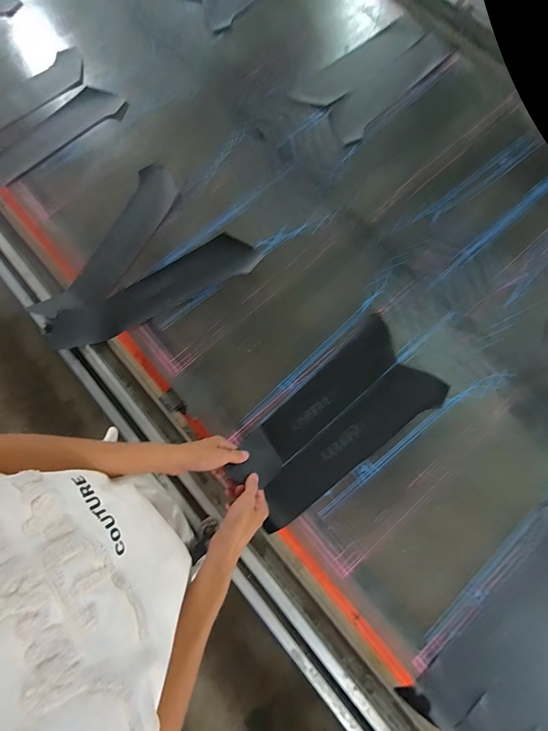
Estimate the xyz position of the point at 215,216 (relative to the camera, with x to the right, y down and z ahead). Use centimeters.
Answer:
(-13.2, -33.8, 74.8)

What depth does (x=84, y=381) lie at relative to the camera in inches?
25.84

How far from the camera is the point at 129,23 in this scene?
3.013 feet

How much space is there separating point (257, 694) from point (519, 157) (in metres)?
1.844

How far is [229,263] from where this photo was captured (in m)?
0.722

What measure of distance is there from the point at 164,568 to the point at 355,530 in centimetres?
36.2

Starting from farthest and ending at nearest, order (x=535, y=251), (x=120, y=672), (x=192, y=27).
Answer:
(x=192, y=27) → (x=535, y=251) → (x=120, y=672)

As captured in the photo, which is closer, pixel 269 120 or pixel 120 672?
pixel 120 672

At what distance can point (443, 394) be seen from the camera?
649 millimetres

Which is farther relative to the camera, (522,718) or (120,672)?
(522,718)

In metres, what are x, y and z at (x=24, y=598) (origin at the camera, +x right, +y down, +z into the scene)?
(-0.172, 0.161, 0.227)

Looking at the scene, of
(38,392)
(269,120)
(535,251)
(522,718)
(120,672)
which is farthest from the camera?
(38,392)

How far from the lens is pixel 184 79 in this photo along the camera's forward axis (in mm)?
849

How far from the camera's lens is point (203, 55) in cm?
88.3

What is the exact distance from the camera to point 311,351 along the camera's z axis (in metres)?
0.679

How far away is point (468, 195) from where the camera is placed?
764 millimetres

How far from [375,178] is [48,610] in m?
0.913

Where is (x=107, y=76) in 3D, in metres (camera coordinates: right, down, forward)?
(-0.426, -0.740, 0.844)

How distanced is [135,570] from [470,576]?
0.569 m

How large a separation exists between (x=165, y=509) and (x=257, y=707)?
47.94 inches

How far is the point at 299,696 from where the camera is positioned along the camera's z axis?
3.868 feet

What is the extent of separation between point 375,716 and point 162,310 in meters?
0.803

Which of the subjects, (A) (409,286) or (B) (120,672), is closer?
(B) (120,672)
